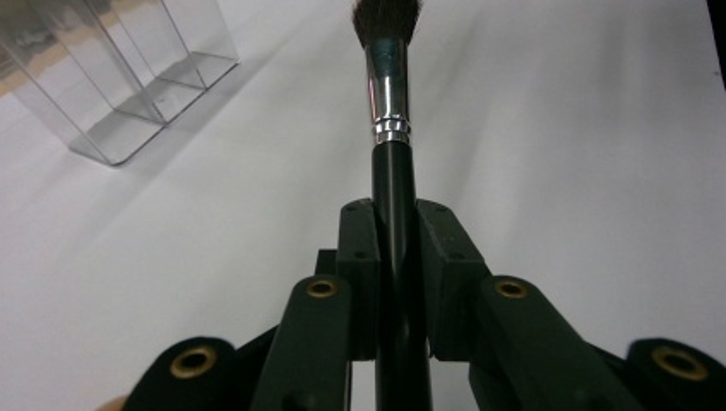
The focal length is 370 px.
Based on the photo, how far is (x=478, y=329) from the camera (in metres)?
0.067

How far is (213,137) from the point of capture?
241 millimetres

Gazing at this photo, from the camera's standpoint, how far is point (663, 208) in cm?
17.4

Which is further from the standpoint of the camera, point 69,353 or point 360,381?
point 69,353

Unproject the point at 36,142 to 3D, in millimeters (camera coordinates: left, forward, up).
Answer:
(230, 260, 44)

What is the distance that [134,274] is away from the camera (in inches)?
7.17

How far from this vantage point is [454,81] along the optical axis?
0.251 m

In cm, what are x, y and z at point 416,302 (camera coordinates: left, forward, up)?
(-1.2, 8.3, -2.2)

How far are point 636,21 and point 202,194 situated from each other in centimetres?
32.5

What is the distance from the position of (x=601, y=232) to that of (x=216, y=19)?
0.888ft

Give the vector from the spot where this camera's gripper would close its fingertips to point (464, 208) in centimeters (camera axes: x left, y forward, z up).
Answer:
(-4.1, 7.2, 0.6)

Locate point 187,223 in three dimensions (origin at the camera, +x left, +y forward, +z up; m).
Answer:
(0.094, 0.199, -0.010)

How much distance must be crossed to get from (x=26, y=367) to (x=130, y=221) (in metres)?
0.077

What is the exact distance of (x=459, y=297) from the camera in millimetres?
71

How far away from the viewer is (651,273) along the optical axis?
0.155 m

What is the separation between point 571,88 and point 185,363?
0.258 m

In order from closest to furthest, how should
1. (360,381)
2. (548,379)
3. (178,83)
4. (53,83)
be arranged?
1. (548,379)
2. (360,381)
3. (53,83)
4. (178,83)

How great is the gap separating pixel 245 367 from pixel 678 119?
0.844 feet

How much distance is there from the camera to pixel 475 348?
0.226 ft

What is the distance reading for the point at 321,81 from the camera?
268mm

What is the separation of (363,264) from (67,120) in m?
0.226

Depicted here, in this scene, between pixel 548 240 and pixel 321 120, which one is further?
pixel 321 120

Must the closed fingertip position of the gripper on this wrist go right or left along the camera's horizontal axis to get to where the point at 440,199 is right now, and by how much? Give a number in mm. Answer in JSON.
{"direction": "right", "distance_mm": 30}

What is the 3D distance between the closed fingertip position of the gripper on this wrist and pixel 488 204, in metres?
0.090

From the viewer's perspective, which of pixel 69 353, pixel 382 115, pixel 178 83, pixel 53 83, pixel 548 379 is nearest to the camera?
pixel 548 379

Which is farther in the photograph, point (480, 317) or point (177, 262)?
point (177, 262)

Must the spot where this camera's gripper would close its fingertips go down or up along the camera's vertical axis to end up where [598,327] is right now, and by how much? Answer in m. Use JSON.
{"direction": "down", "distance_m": 0.040}
